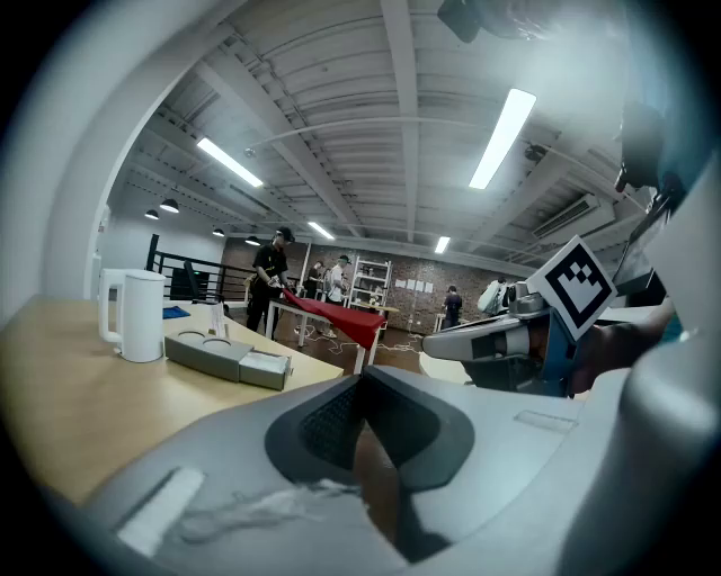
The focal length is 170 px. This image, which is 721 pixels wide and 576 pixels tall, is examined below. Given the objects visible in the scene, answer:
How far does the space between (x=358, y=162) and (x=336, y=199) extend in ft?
3.555

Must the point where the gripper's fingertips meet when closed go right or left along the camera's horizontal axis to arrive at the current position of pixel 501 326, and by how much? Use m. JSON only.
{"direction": "right", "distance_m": 0.120}

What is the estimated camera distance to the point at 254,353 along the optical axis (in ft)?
1.373

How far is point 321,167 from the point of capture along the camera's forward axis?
251.1 cm

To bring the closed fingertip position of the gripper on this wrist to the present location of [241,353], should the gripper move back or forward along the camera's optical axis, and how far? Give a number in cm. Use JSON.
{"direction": "forward", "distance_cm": 26.6}

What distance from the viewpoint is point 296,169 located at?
85.49 inches

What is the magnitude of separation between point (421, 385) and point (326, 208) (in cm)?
466.4

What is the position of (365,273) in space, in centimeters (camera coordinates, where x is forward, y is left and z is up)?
(503.2, -10.7, 34.0)

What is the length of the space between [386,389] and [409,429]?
0.023 metres

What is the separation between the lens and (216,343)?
0.379 meters

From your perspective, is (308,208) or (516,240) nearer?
(516,240)

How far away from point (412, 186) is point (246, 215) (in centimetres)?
487.3

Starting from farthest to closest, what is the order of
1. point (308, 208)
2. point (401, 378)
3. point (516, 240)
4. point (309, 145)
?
point (308, 208) → point (516, 240) → point (309, 145) → point (401, 378)

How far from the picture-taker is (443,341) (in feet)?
0.539

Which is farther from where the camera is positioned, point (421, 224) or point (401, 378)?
point (421, 224)

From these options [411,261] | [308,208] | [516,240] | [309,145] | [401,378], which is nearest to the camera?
[401,378]

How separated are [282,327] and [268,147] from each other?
3.169 metres

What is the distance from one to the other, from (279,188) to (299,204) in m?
0.767

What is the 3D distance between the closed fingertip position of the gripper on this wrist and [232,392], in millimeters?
413

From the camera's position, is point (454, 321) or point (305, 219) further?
point (305, 219)

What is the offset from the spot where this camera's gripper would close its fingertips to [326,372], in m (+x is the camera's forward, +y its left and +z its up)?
(0.419, 0.128, -0.241)

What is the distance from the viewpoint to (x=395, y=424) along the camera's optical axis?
0.239 feet

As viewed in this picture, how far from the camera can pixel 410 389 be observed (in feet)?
0.238

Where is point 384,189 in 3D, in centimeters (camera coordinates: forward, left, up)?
(290.2, -42.1, 178.0)

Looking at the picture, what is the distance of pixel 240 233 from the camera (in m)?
4.837

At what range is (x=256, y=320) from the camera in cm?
190.8

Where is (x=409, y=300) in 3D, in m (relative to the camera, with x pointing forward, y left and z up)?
(4.932, -1.407, -0.463)
